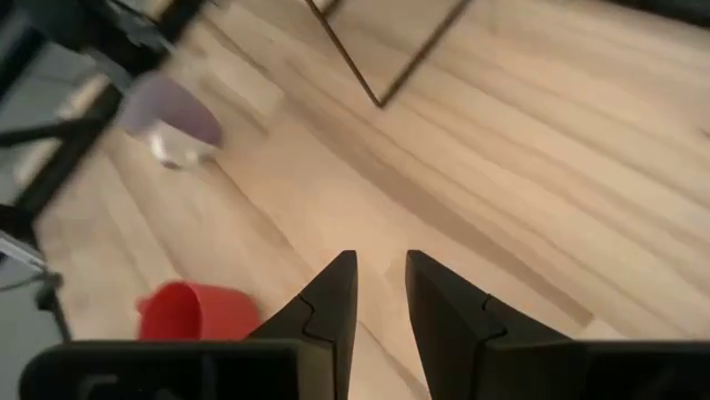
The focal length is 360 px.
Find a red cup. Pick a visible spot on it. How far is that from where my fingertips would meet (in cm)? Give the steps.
Where the fingertips would meet: at (387, 263), depth ≈ 10.9 cm
Red cup: at (191, 311), depth ≈ 38.7 cm
Ahead = object depth − fingertip depth = 38.7 − 10.9 = 27.8 cm
Right of the fingertips ≈ -18.4 cm
Down from the fingertips ≈ 10.0 cm
Straight-line distance = √(ahead² + right² + down²) = √(27.8² + (-18.4)² + 10.0²) = 34.8 cm
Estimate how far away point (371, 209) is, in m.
0.385
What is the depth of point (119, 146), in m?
0.619
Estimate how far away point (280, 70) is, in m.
0.509
